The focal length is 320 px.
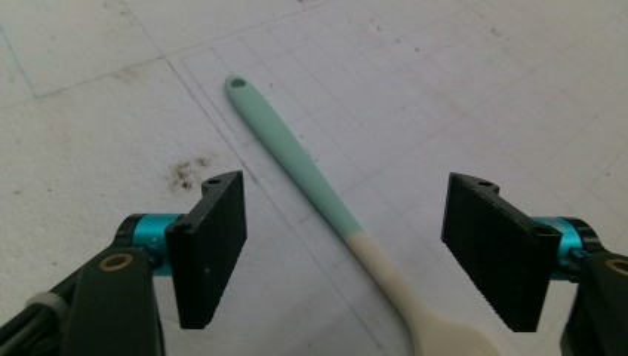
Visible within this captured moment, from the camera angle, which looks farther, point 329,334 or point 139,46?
point 139,46

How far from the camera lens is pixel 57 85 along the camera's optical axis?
161 mm

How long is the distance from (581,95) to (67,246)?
0.986 feet

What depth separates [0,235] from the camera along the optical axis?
123 millimetres

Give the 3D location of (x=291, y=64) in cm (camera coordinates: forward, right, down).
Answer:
(19.1, -1.4, -6.8)

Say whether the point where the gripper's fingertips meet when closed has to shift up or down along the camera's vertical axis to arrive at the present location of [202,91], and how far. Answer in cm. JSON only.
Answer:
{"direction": "up", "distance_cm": 5.4}

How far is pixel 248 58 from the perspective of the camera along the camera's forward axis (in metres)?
0.189

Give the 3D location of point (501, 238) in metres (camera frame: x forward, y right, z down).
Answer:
(0.078, 0.046, 0.015)

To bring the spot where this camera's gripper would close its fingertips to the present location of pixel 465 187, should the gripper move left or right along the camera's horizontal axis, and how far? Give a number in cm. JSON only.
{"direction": "right", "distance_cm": 3.5}

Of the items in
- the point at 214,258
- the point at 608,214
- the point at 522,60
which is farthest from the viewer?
the point at 522,60

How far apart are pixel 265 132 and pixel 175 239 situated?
0.098m

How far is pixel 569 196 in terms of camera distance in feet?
0.553

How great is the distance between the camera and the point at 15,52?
0.168 m

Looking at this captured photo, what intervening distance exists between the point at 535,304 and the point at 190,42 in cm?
20.3

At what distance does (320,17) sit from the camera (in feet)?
0.721

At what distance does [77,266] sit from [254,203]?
7.0 cm

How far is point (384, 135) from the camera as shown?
17.3 cm

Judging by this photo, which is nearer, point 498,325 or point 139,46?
point 498,325

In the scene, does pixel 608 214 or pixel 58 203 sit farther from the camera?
pixel 608 214

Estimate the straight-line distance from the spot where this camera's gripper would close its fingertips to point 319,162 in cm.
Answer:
4.8

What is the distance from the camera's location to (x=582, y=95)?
21.4 cm

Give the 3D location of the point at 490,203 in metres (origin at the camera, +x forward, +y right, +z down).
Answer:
(0.082, 0.046, 0.007)

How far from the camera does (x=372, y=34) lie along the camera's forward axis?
0.712ft

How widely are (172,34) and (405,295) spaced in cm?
19.0

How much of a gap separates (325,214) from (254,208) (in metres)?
0.032

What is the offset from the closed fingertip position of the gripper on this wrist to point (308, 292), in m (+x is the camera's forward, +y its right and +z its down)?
(0.014, -0.012, 0.038)

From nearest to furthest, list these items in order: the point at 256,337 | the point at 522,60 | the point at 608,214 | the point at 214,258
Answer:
1. the point at 214,258
2. the point at 256,337
3. the point at 608,214
4. the point at 522,60
